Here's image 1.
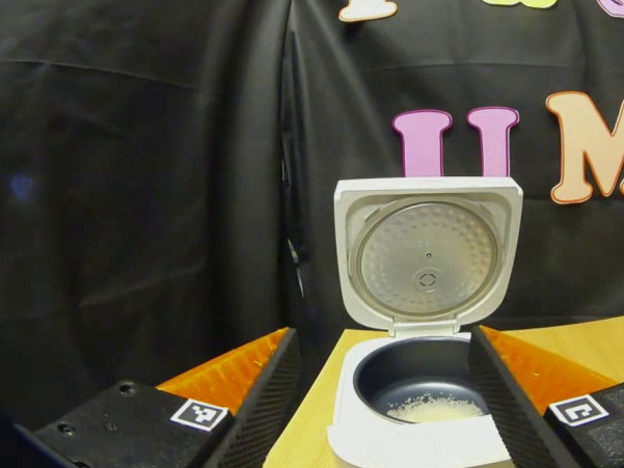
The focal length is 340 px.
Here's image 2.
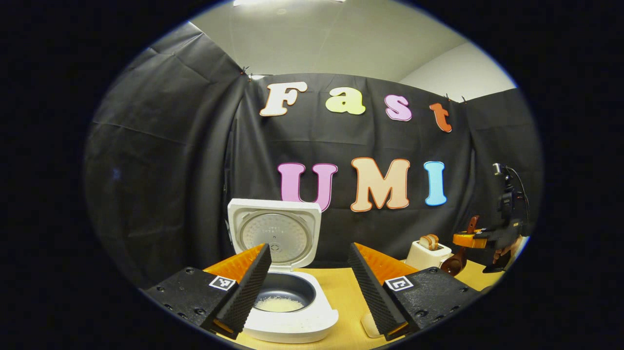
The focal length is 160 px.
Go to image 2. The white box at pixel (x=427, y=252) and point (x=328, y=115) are 95.3cm apart.
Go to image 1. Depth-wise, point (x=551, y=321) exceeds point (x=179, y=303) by 10.7cm.
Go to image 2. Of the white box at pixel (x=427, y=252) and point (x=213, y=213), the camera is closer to the white box at pixel (x=427, y=252).
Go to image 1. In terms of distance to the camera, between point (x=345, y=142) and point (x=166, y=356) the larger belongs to point (x=345, y=142).
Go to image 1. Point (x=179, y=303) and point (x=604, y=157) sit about 103.3cm from each other.
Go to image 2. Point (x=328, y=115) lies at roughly 86.3cm from the camera.
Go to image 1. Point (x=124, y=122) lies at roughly 46.6cm from the camera.
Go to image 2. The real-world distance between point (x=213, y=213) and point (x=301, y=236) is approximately 53.9cm.
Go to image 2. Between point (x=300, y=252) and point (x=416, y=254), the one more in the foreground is point (x=300, y=252).
